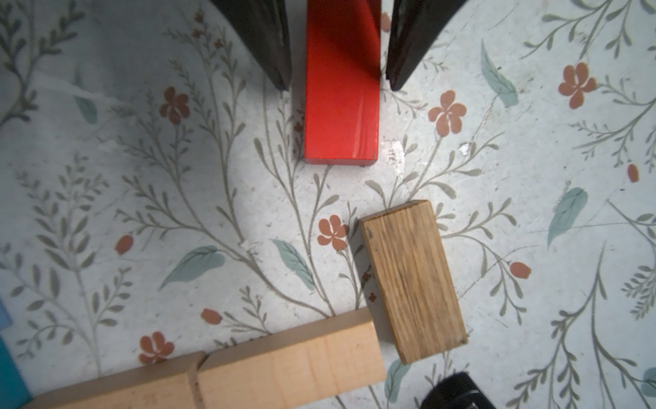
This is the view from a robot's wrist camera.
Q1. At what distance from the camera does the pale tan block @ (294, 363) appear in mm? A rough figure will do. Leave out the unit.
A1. 96

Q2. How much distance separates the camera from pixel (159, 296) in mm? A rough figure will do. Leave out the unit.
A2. 107

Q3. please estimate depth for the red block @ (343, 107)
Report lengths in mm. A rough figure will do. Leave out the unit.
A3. 87

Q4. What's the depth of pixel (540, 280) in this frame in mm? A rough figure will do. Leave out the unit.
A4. 113

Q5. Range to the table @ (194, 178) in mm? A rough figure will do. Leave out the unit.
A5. 106

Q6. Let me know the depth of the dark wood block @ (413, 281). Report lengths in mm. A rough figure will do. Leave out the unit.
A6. 96

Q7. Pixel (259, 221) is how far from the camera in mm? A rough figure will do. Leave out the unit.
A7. 107

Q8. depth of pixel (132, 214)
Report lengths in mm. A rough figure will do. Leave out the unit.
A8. 105

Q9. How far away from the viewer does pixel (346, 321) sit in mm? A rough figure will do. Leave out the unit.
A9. 103

